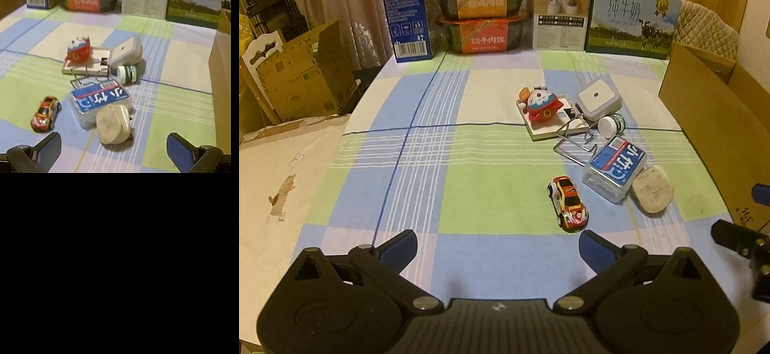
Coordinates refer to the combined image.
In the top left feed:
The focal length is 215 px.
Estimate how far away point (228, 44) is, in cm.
29.3
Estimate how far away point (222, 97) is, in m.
0.299
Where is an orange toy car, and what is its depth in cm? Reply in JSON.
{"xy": [45, 113], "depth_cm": 29.7}
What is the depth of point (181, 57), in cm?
45.2
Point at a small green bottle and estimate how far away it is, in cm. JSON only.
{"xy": [128, 73], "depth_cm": 36.9}
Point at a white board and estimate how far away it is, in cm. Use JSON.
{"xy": [98, 68], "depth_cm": 41.1}
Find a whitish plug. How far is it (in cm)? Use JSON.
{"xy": [113, 123], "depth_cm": 26.7}
